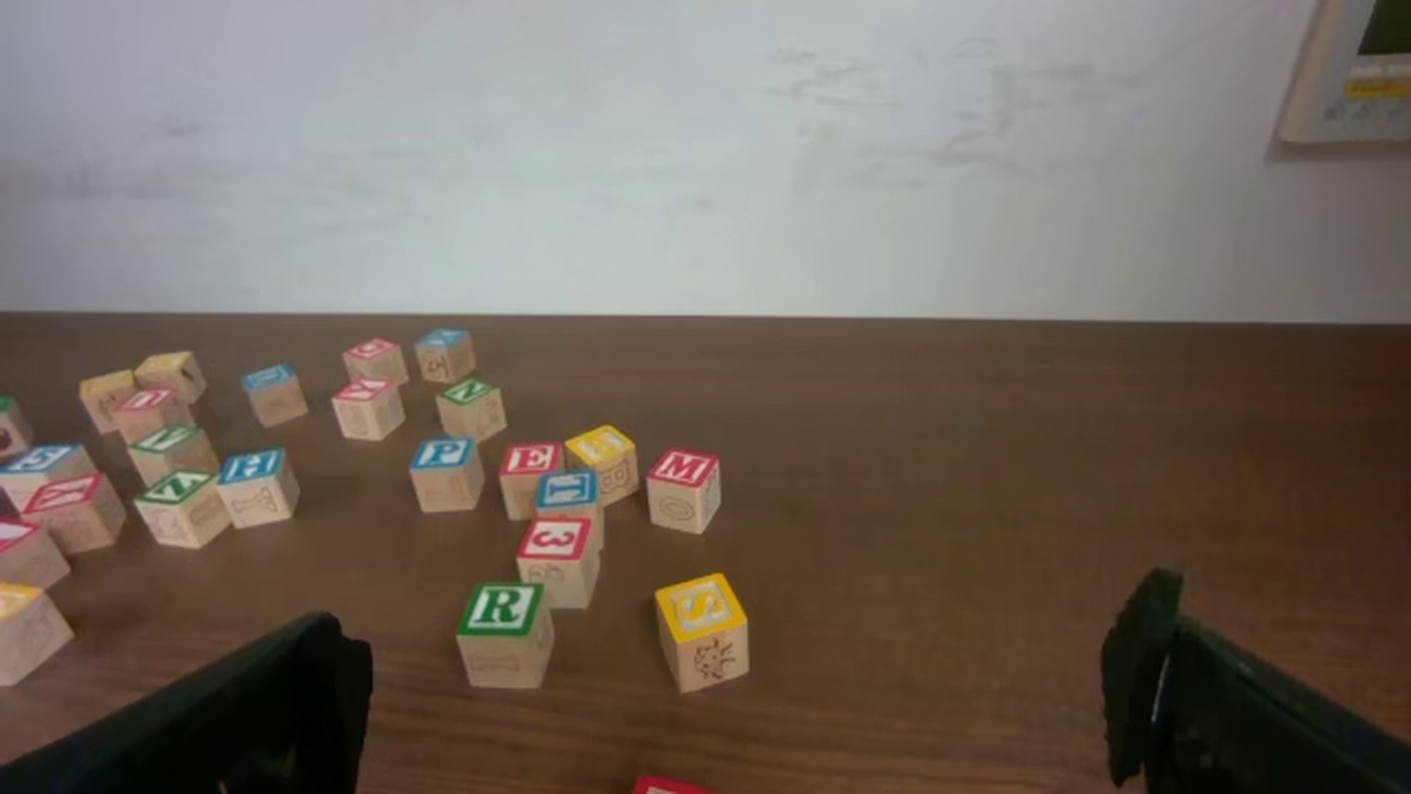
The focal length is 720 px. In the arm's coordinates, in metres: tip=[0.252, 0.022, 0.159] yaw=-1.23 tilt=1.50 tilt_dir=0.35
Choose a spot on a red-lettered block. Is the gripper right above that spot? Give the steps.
Red-lettered block: pixel (76, 506)
Spot straight below the gripper: below the picture
Gap right in the picture ≈ -0.346 m
Gap up in the picture ≈ 0.234 m
Picture right, in the arm's axes = (cos(yaw), sin(yaw)) = (cos(-1.23), sin(-1.23)) = (0.334, -0.942)
Picture up, in the arm's axes = (-sin(yaw), cos(yaw)) = (0.942, 0.334)
Move = gap right × picture right + gap up × picture up = -0.346 × (0.334, -0.942) + 0.234 × (0.942, 0.334) = (0.105, 0.404) m
Goal = tip + move = (0.252, 0.022) + (0.105, 0.404) = (0.357, 0.426) m
Length of the move = √(0.105² + 0.404²) = 0.417 m
Lined up (within 0.02 m)? 0.417 ≥ 0.02, so no
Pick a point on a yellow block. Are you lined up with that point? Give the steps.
Yellow block: pixel (702, 609)
Spot straight below the gripper: below the picture
Gap right in the picture ≈ -0.008 m
Gap up in the picture ≈ 0.147 m
Picture right, in the arm's axes = (cos(yaw), sin(yaw)) = (cos(-1.23), sin(-1.23)) = (0.334, -0.942)
Picture up, in the arm's axes = (-sin(yaw), cos(yaw)) = (0.942, 0.334)
Move = gap right × picture right + gap up × picture up = -0.008 × (0.334, -0.942) + 0.147 × (0.942, 0.334) = (0.136, 0.057) m
Goal = tip + move = (0.252, 0.022) + (0.136, 0.057) = (0.388, 0.079) m
Length of the move = √(0.136² + 0.057²) = 0.147 m
Lined up (within 0.02 m)? 0.147 ≥ 0.02, so no
